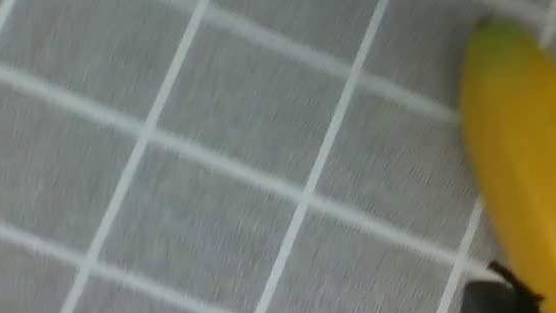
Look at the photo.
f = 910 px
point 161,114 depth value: 25.2 cm
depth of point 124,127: 24.9 cm
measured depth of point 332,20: 26.5 cm
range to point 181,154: 25.2 cm
